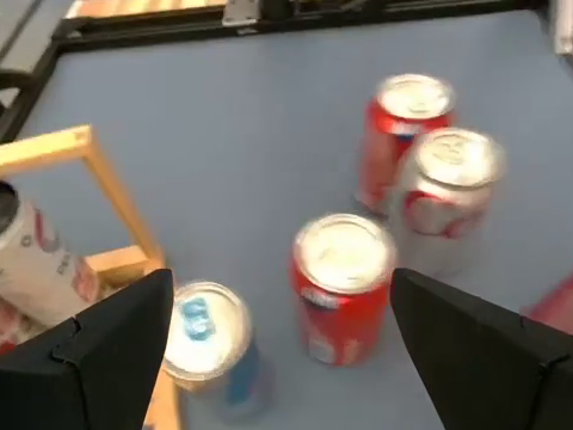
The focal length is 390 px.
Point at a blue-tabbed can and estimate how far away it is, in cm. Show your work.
Pixel: (216, 368)
Edges: (166, 370), (253, 337)
Size in the image = √((253 - 166)² + (370 - 337)²) = 93 px
True size ≈ 5.0 cm
Distance = focal length · true size / size in the image = 390 · 5.0 / 93 = 21.0 cm
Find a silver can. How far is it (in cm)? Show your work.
Pixel: (453, 167)
Edges: (397, 183), (483, 216)
Size in the image = √((483 - 397)² + (216 - 183)²) = 92 px
True size ≈ 6.3 cm
Distance = focal length · true size / size in the image = 390 · 6.3 / 92 = 26.7 cm
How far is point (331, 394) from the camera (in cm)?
31.1
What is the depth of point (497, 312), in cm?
7.6
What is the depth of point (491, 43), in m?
0.556
